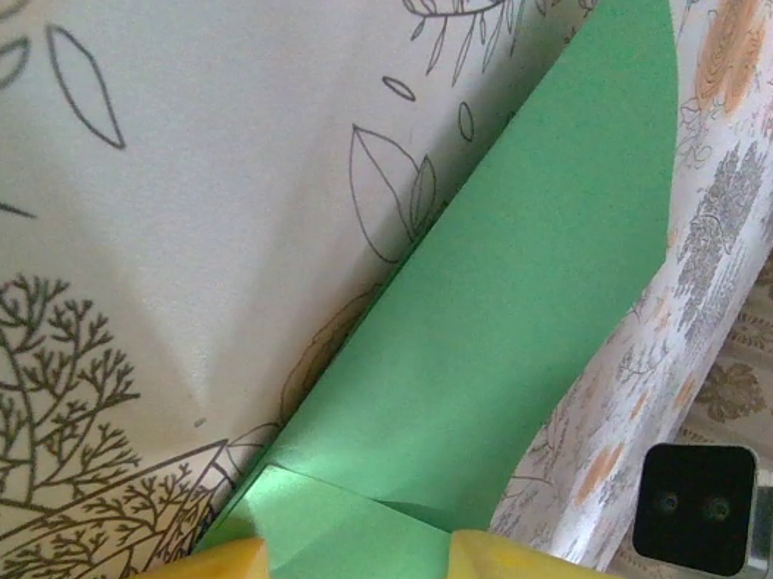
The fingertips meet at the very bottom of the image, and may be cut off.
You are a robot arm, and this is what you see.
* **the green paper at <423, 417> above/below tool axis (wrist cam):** 0.6 inches up
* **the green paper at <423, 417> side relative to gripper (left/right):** right
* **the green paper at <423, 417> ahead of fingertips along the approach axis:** 0.9 inches
